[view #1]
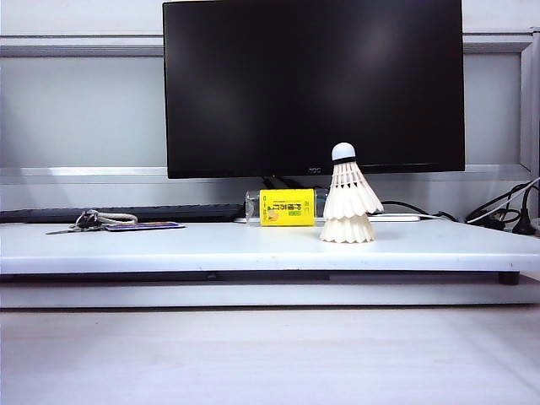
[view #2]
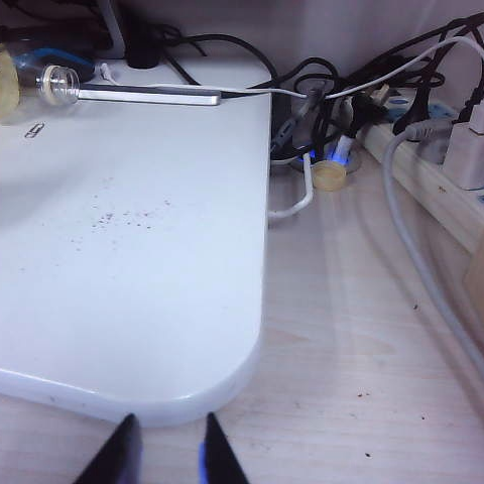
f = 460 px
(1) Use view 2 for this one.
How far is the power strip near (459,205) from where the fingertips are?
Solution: 322 millimeters
